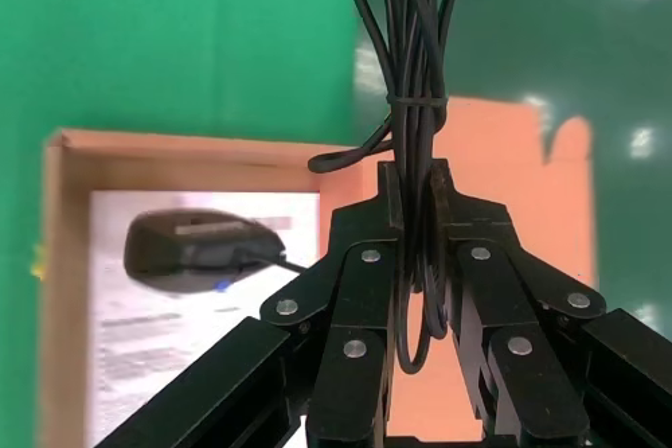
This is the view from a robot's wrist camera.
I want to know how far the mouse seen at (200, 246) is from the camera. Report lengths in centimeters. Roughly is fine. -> 35 cm
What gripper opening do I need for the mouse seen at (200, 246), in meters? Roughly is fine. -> 0.05 m
